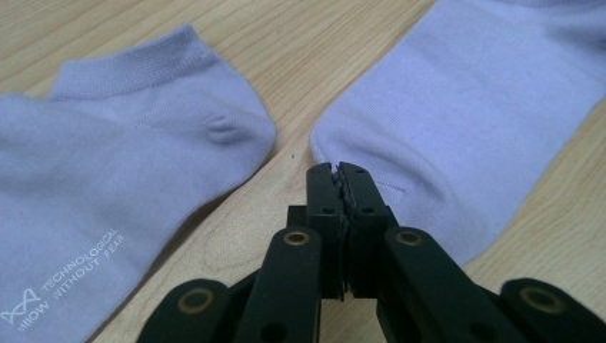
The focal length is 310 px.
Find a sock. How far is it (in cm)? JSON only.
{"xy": [455, 119], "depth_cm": 12.2}
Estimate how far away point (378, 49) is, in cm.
14.5
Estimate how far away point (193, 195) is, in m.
0.11
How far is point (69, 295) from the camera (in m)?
0.11
